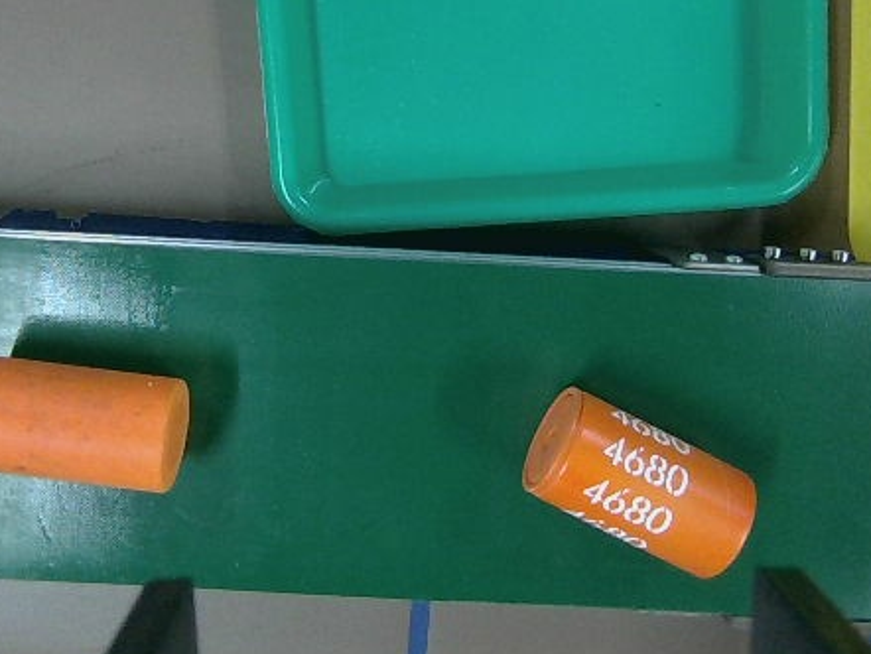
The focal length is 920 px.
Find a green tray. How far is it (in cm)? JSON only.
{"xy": [542, 2], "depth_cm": 42.6}
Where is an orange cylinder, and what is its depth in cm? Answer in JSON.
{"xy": [635, 481], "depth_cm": 36.5}
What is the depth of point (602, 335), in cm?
38.4
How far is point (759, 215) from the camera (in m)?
0.443
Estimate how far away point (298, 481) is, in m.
0.393
